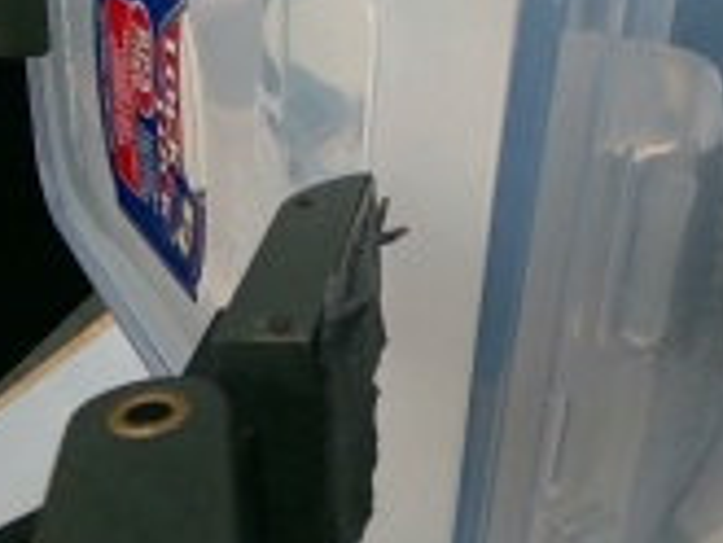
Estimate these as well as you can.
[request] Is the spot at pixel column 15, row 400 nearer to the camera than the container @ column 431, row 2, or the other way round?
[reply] The container @ column 431, row 2.
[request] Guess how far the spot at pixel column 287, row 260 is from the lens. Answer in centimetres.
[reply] 8.1 cm.
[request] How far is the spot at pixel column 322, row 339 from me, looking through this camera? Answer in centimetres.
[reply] 7.1 cm.
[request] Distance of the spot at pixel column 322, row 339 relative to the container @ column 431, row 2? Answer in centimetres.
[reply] 3.7 cm.
